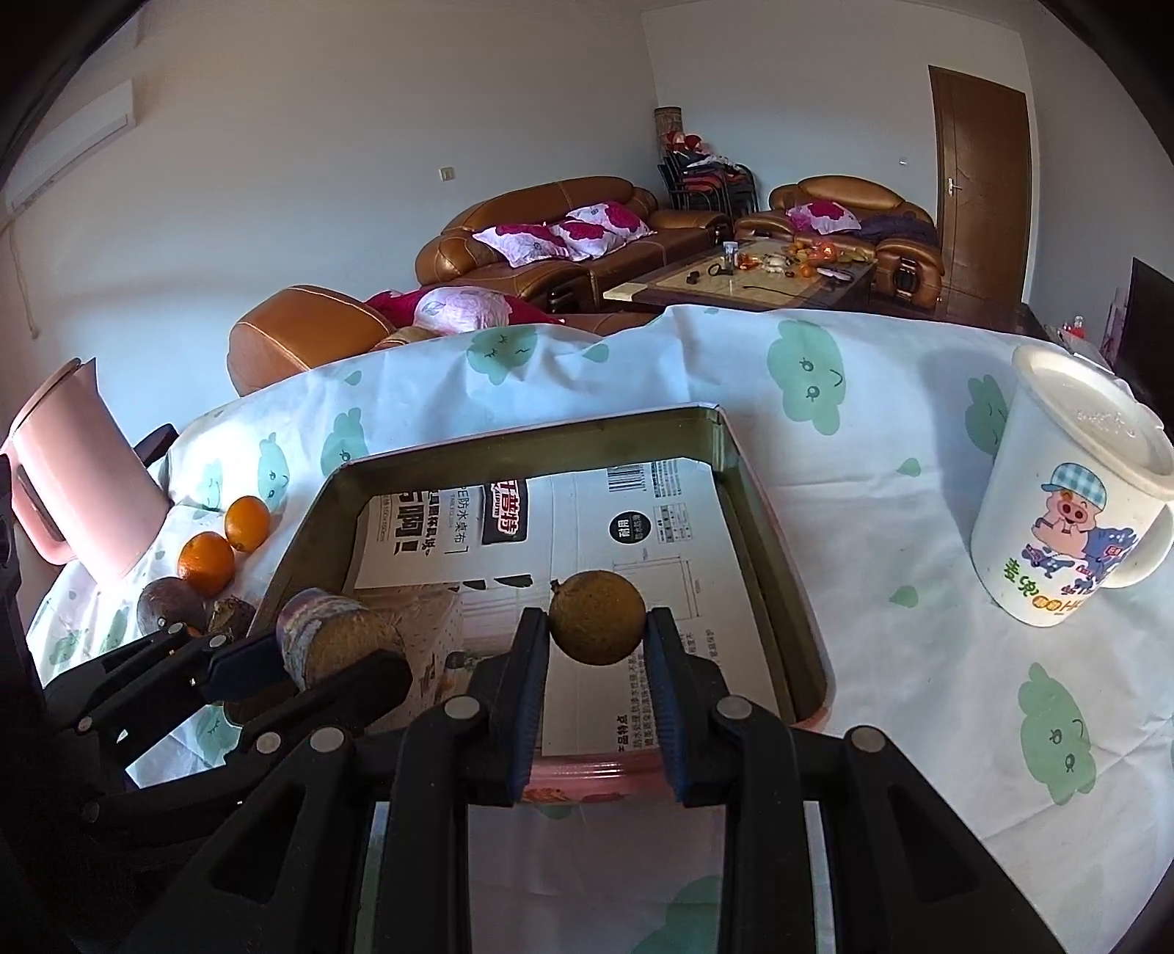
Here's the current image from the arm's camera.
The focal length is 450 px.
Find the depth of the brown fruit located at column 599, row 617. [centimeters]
The brown fruit located at column 599, row 617 sits about 10.9 cm away.

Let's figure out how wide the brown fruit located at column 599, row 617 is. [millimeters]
Best guess: 25 mm.

